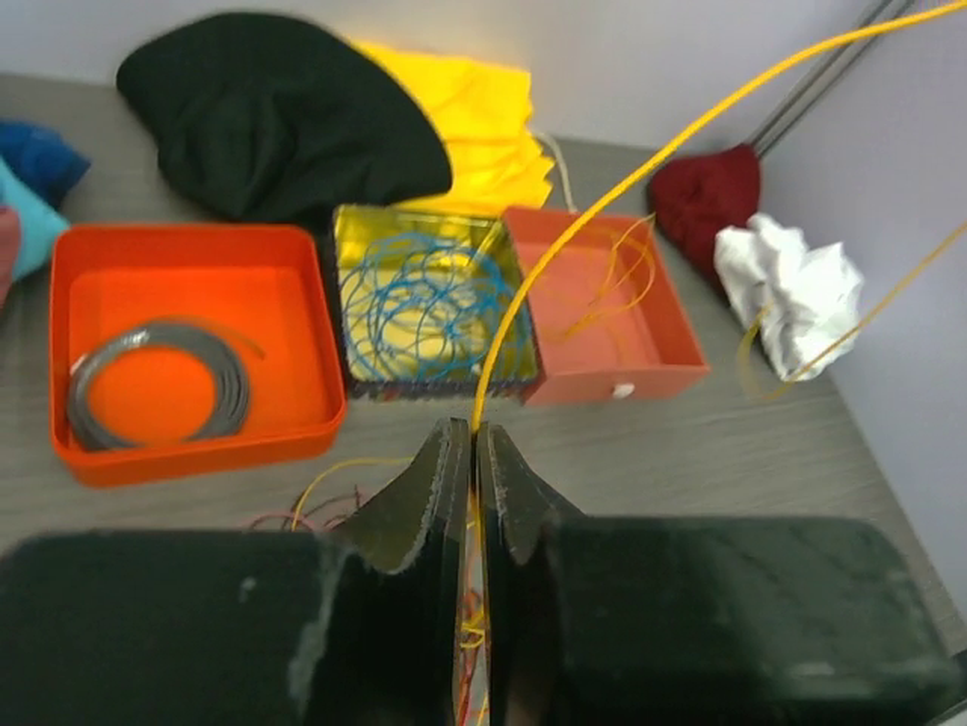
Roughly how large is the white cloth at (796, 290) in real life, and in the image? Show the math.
Actual size ≈ 17.6 cm
Edge pixels: (749, 220), (832, 343)
Apparent size = sqrt((832 - 749)^2 + (343 - 220)^2) = 148 px
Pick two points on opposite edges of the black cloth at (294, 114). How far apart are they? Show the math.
Actual size ≈ 22.9 cm
Edge pixels: (159, 158), (395, 82)
Apparent size = sqrt((395 - 159)^2 + (158 - 82)^2) = 248 px
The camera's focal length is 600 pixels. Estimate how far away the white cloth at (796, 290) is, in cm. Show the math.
Depth = focal length * actual size / apparent size = 600 * 17.6 / 148 = 71.4 cm
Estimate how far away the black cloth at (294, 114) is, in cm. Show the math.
Depth = focal length * actual size / apparent size = 600 * 22.9 / 248 = 55.4 cm
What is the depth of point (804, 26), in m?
0.717
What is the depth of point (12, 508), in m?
0.379
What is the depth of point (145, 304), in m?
0.472
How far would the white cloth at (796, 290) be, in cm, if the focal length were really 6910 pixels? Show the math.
Depth = focal length * actual size / apparent size = 6910 * 17.6 / 148 = 821.7 cm
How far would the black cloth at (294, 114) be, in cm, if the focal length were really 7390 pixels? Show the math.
Depth = focal length * actual size / apparent size = 7390 * 22.9 / 248 = 682.4 cm
